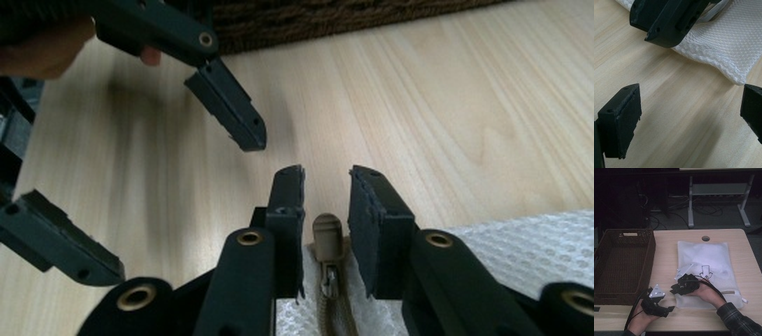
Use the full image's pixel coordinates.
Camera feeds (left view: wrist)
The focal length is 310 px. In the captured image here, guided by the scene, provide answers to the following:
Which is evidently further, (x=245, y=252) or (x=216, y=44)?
(x=216, y=44)

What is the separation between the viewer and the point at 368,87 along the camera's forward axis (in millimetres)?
170

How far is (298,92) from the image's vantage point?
17.4 cm

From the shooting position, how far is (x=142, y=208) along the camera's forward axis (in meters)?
0.15

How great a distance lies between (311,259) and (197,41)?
3.58 inches

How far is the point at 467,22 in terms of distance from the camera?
0.18 metres

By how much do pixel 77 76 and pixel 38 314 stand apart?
14.7 cm

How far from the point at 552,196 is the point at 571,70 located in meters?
0.08

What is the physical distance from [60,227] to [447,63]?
19.2 cm

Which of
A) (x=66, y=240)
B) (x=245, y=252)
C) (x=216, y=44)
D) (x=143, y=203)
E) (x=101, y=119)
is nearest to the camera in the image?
(x=245, y=252)

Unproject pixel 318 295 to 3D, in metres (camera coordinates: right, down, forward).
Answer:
(0.008, 0.046, 0.109)

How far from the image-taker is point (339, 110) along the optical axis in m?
0.17

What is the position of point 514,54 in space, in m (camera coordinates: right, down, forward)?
(0.123, -0.064, 0.169)

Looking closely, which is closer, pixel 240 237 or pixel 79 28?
pixel 240 237

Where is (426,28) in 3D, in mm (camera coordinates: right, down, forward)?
(80, -86, 185)

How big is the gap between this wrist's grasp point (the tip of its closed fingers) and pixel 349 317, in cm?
4.9

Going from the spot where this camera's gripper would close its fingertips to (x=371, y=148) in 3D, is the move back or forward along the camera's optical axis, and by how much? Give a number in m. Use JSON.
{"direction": "forward", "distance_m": 0.040}

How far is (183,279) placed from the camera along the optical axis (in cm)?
13.3

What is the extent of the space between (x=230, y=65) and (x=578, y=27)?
20.4 cm

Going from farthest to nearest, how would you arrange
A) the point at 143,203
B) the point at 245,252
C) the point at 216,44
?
the point at 143,203 → the point at 216,44 → the point at 245,252

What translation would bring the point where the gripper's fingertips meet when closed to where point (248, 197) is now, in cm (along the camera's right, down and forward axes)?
(-3.2, 0.6, 3.5)

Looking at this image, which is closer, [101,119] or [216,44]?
[216,44]

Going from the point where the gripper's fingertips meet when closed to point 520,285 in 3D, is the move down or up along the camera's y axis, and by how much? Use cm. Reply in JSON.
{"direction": "down", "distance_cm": 3.0}

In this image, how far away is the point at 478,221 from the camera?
13.0 cm

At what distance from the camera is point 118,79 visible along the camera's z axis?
196mm

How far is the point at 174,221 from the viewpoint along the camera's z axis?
5.73 inches

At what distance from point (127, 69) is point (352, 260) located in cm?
18.7
